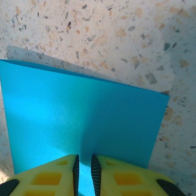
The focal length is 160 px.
(1) Sideways distance, fingertips to the paper at <75, 113>?
Solution: 0.6 centimetres left
(2) How deep is the paper at <75, 113> relative to the fingertips, in the gripper's pointing direction?
Solution: Roughly 0.6 centimetres
(3) My camera shows the paper at <75, 113>; should I move up or down in this frame to point straight at it?
Solution: Up
